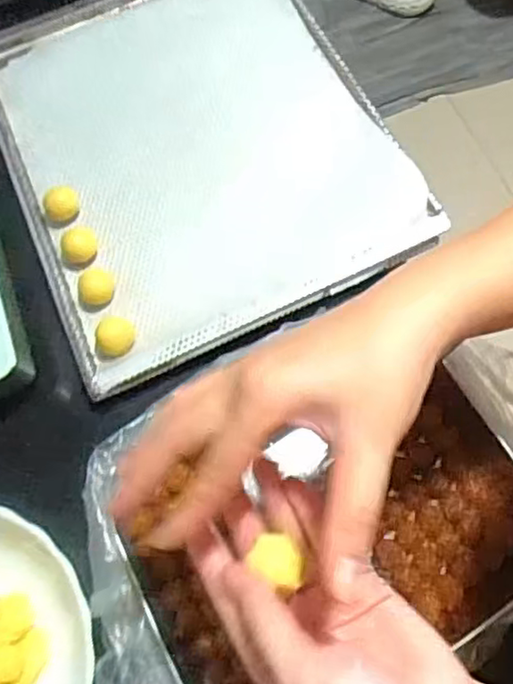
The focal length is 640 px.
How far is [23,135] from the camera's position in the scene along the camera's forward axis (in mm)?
609

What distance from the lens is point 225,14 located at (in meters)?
0.633

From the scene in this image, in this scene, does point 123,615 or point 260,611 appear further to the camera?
point 123,615

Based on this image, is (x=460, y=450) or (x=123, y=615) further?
(x=460, y=450)

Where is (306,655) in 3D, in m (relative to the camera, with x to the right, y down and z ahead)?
(0.022, 0.128, 0.280)

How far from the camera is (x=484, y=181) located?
1641 mm

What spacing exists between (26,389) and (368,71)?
55.43 inches

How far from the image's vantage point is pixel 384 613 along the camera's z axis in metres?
0.308

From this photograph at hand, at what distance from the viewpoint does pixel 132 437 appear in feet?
1.530

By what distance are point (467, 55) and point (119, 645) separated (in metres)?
1.616

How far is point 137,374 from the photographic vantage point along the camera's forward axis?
0.502 metres

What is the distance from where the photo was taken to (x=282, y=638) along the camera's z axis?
0.287 meters

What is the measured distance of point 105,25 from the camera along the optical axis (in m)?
0.640

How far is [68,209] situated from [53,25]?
227mm

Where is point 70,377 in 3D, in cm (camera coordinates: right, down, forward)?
(-14.9, 2.7, 53.9)

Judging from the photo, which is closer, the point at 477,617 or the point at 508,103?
the point at 477,617

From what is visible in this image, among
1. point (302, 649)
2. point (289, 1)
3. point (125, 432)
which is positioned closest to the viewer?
point (302, 649)

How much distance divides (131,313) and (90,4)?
0.346 meters

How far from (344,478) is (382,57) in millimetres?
1615

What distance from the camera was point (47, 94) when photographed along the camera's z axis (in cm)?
62.2

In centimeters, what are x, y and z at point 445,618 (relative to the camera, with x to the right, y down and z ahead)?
(12.5, 17.9, 43.3)

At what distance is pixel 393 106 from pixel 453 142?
0.628 feet

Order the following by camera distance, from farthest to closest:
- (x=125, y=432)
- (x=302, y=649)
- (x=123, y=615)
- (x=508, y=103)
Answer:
(x=508, y=103)
(x=125, y=432)
(x=123, y=615)
(x=302, y=649)
